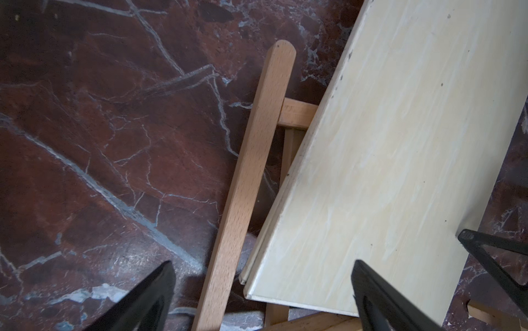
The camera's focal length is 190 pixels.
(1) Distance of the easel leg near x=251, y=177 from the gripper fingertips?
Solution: ~0.058 meters
